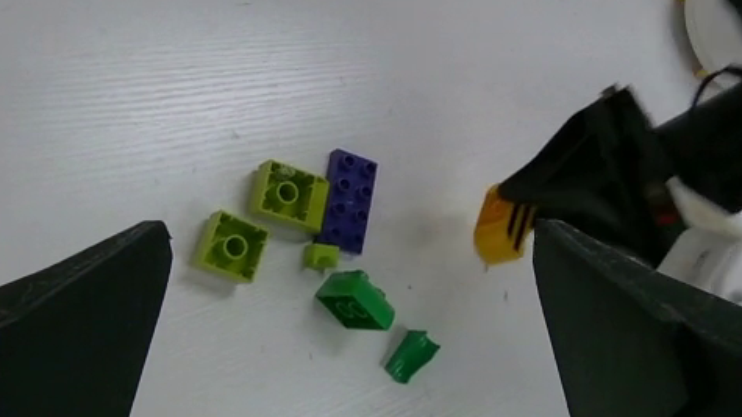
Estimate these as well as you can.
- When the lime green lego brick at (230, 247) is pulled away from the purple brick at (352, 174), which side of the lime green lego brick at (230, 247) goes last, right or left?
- Right
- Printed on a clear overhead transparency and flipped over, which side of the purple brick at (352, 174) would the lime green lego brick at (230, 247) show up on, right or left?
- Right
